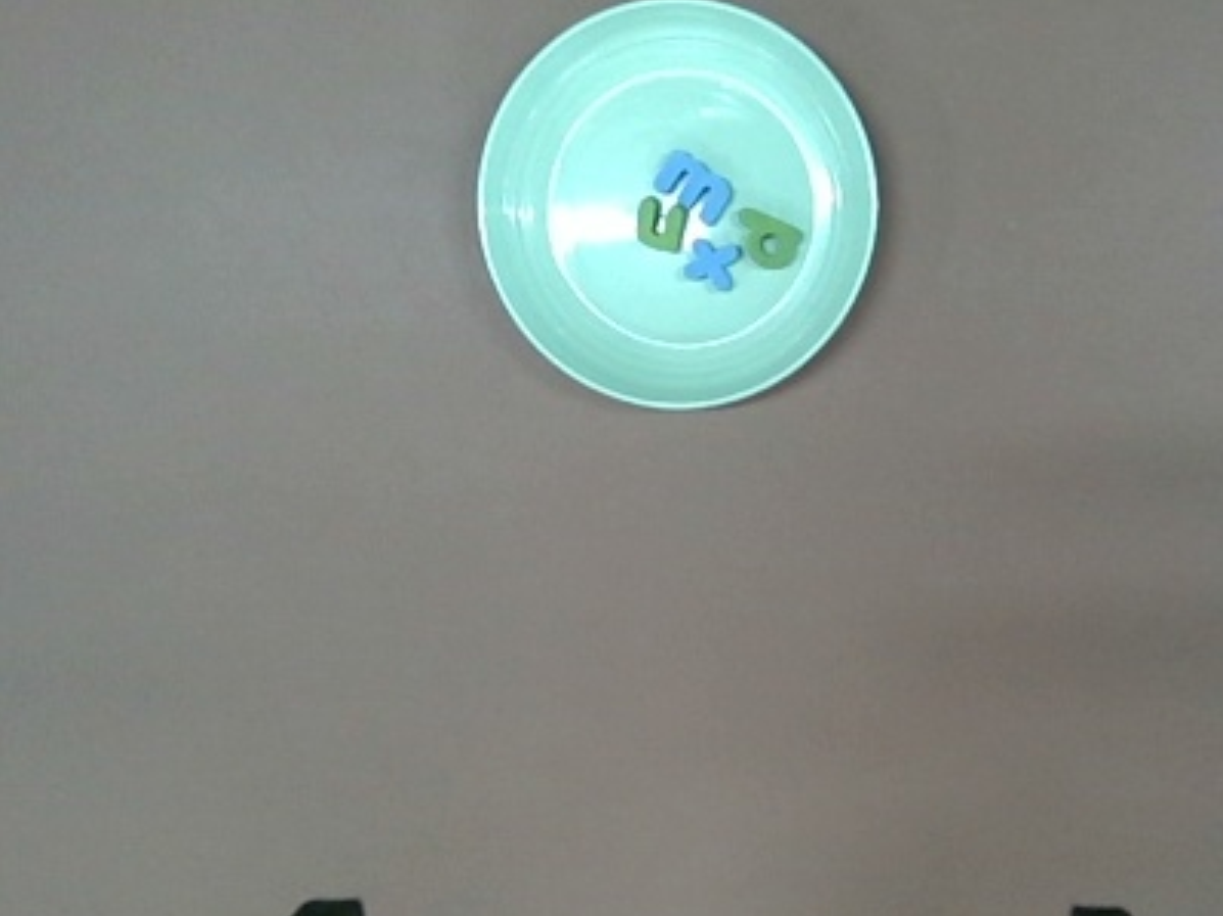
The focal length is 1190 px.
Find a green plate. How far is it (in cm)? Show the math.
Pixel: (571, 264)
Edge pixels: (479, 203), (878, 203)
Apparent size = 878 - 479 = 399 px
True size: about 20.0 cm
Depth = focal length * true size / apparent size = 1190 * 20.0 / 399 = 59.6 cm
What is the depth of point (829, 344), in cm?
62.2
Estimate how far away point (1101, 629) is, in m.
0.644
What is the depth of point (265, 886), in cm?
68.6
